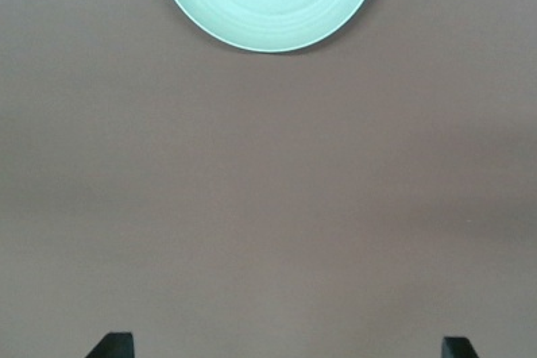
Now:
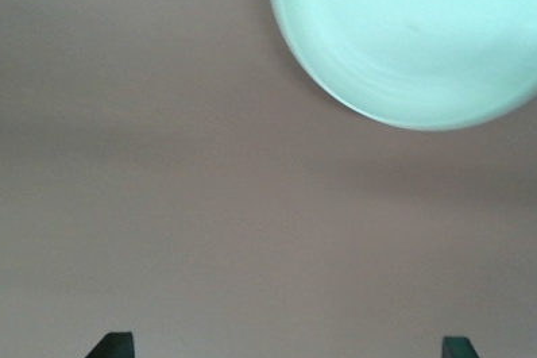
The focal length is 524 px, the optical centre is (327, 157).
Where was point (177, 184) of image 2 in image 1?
[94, 113]
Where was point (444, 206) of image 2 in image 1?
[301, 120]
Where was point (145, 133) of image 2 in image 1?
[67, 72]
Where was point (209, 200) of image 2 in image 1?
[120, 125]
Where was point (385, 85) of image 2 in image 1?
[242, 23]
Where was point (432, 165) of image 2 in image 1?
[288, 87]
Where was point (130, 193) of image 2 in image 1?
[57, 123]
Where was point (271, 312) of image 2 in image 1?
[176, 222]
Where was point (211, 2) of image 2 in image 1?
out of view
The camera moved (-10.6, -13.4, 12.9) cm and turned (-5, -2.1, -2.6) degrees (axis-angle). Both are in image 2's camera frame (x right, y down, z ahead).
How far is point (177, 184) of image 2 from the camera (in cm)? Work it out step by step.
Match in image 1: (94, 113)
Lens distortion: small
Corrected for the turn = (94, 113) rotated by (5, 2.1, 2.6) degrees = (117, 57)
Parallax in y = 57 - 184 = -127 px
Pixels from centre = 57 - 157 = -100 px
Depth = (focal length * move down - pixels from centre * move ahead) / parallax = (524 * (-13.4) - (-100) * 12.9) / (-127) = (-7021.6 - (-1290)) / (-127) = -5731.6 / (-127) = 45.1 cm
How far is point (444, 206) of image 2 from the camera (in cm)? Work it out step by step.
Match in image 1: (301, 120)
Lens distortion: small
Corrected for the turn = (301, 120) rotated by (5, 2.1, 2.6) degrees = (323, 73)
Parallax in y = 73 - 206 = -133 px
Pixels from centre = 73 - 157 = -84 px
Depth = (focal length * move down - pixels from centre * move ahead) / parallax = (524 * (-13.4) - (-84) * 12.9) / (-133) = (-7021.6 - (-1083.6)) / (-133) = -5938 / (-133) = 44.6 cm
